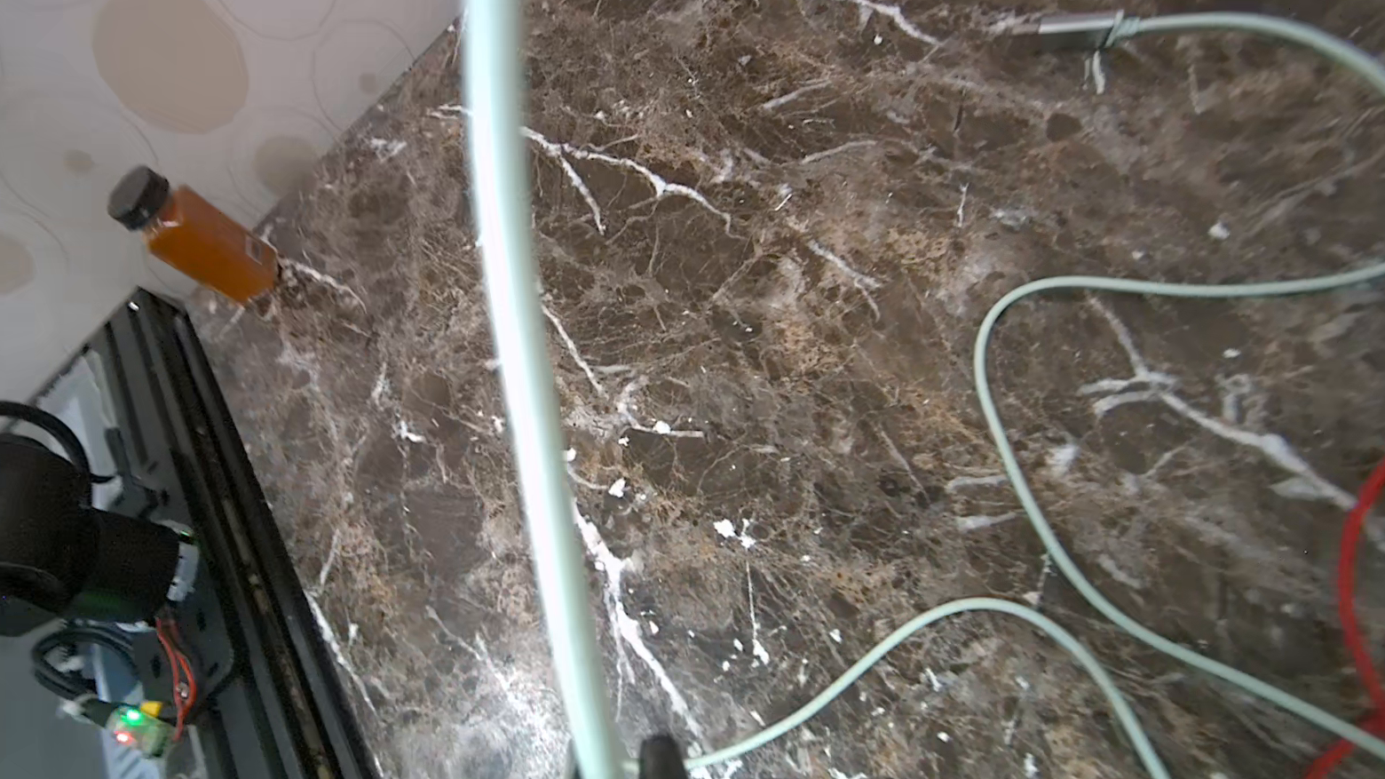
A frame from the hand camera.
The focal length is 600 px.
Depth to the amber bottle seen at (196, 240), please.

roughly 44 centimetres

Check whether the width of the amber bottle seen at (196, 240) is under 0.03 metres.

no

